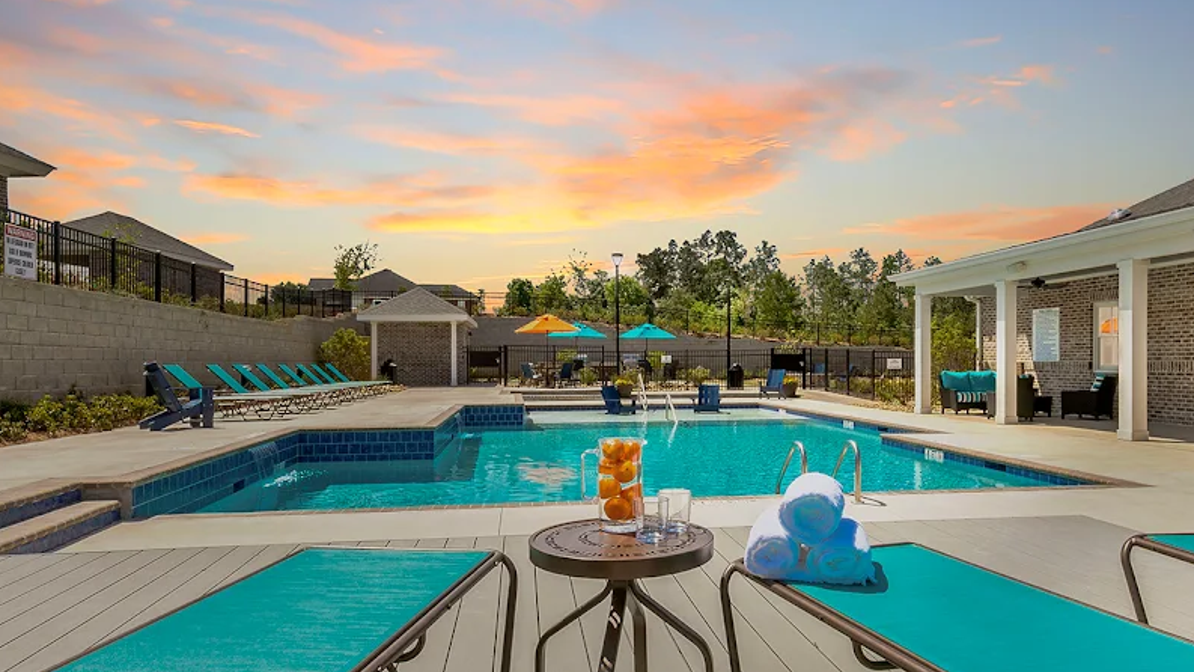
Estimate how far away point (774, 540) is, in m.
2.21
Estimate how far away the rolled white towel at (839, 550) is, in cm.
220.5
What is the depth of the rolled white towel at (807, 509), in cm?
218.2
